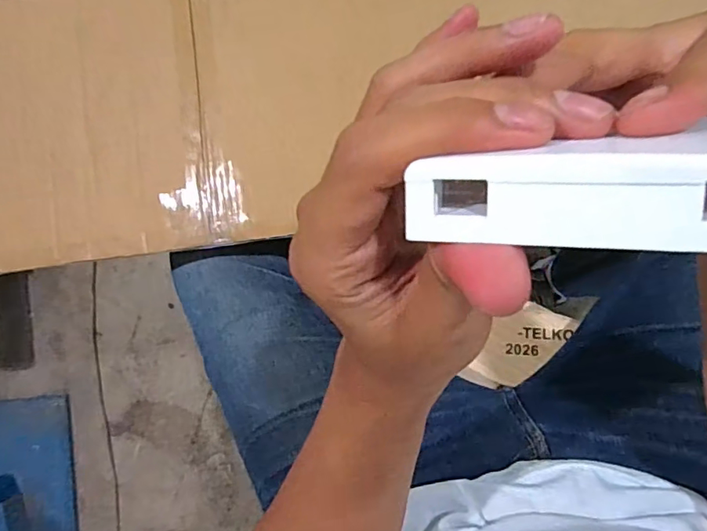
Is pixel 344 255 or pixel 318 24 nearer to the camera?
pixel 344 255

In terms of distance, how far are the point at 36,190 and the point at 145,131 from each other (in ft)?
0.475

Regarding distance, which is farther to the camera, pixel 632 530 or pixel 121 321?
pixel 121 321

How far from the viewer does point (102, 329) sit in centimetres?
140.0

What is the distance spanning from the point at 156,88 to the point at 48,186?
166mm

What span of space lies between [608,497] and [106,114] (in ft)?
1.955

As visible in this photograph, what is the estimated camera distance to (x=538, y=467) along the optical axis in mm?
383

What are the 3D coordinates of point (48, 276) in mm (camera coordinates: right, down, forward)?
(-816, 26, 1419)

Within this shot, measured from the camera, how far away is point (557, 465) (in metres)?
0.377

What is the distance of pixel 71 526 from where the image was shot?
1404 mm

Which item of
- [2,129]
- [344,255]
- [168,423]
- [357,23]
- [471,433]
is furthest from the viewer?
[168,423]

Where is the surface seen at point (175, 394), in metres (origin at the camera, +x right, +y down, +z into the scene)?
(-0.446, 0.320, 1.328)

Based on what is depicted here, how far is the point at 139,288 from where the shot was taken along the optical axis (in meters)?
1.360

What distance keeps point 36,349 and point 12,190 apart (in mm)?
993

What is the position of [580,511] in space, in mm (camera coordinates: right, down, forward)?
(153, 165, 350)

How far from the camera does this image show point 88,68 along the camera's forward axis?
1.928 feet

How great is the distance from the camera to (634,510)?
0.352m

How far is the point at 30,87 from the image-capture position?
604 mm

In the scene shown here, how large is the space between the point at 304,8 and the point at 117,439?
4.022ft

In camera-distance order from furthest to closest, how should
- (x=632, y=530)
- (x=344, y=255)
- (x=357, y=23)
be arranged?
(x=357, y=23), (x=632, y=530), (x=344, y=255)

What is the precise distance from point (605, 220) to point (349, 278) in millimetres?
75

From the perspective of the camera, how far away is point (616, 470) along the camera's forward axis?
373mm

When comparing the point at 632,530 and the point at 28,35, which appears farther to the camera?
the point at 28,35
